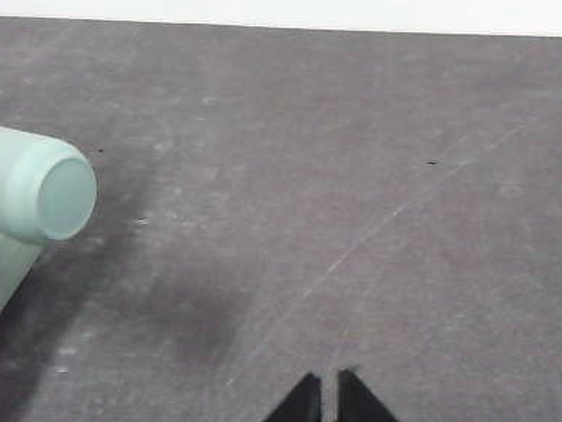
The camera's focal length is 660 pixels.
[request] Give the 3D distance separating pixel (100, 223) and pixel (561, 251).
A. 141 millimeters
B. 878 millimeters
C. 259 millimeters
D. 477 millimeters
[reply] C
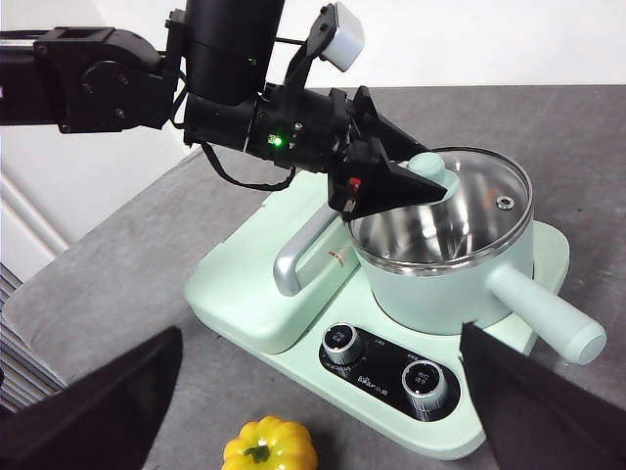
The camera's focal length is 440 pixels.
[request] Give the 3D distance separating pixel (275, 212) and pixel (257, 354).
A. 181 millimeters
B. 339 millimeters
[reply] A
